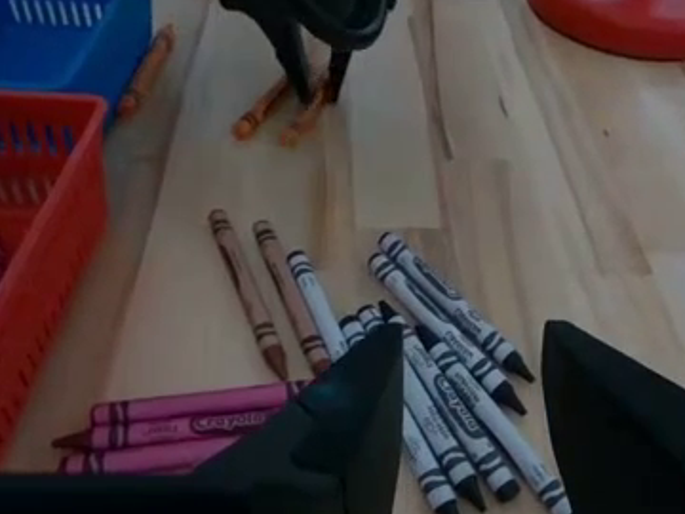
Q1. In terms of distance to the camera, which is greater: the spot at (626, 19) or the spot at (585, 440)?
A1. spot at (626, 19)

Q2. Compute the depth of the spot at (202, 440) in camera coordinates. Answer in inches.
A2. 8.5

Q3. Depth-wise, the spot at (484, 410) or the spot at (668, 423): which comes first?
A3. spot at (668, 423)

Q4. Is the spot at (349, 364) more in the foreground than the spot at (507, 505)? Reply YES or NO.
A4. YES

